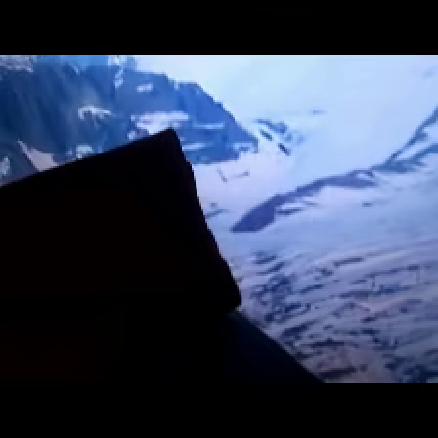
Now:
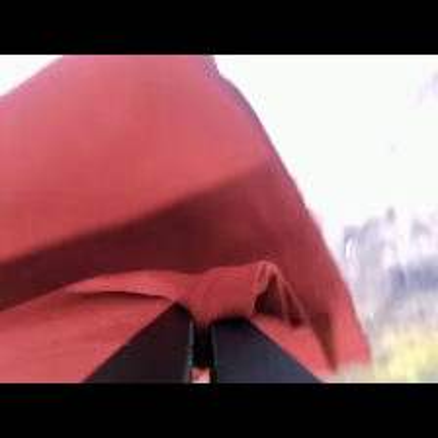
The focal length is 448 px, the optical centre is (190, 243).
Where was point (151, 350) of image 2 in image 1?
on the gripper
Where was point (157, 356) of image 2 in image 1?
on the gripper
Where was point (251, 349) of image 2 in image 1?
on the gripper
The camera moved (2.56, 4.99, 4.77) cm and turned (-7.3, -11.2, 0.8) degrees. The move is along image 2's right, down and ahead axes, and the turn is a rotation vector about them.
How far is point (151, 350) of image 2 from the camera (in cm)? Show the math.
Match in image 1: it moves with the camera, so can't triangulate
Estimated depth: about 11.1 cm
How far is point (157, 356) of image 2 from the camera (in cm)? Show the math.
Match in image 1: it moves with the camera, so can't triangulate
Estimated depth: about 10.8 cm
